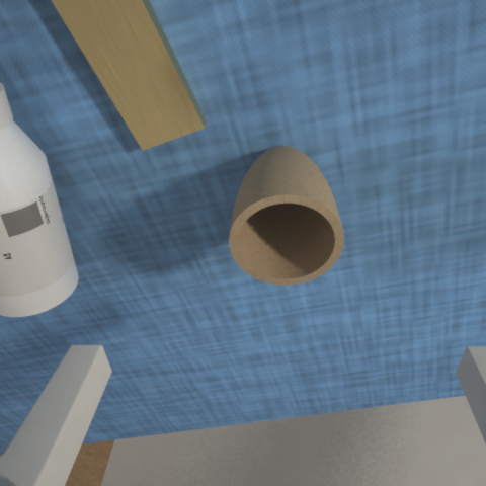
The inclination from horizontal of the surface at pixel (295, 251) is 87 degrees.
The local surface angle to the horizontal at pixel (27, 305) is 23 degrees.
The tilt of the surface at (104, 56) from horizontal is 0 degrees.
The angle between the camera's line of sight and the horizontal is 51 degrees.
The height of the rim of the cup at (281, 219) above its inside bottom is 55 mm.
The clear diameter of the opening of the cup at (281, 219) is 38 mm.
